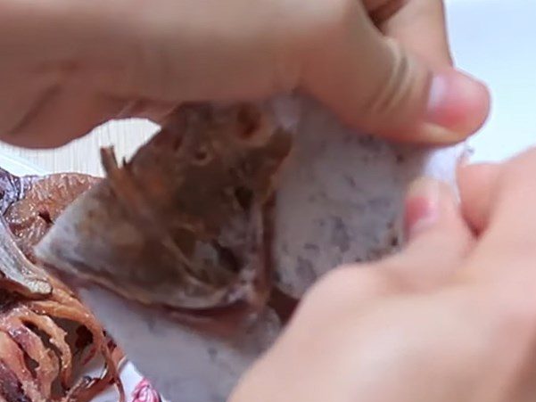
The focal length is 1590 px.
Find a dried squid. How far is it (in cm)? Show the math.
Position in the image: (229, 233)
Opposite edges: (97, 311), (461, 147)
Apparent size = √((461 - 97)² + (311 - 147)²) = 399 px
Real size ≈ 10.5 cm
Distance from the camera = focal length × real size / apparent size = 1590 × 10.5 / 399 = 41.8 cm
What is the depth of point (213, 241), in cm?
41.7
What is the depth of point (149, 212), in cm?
41.3
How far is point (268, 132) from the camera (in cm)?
42.2
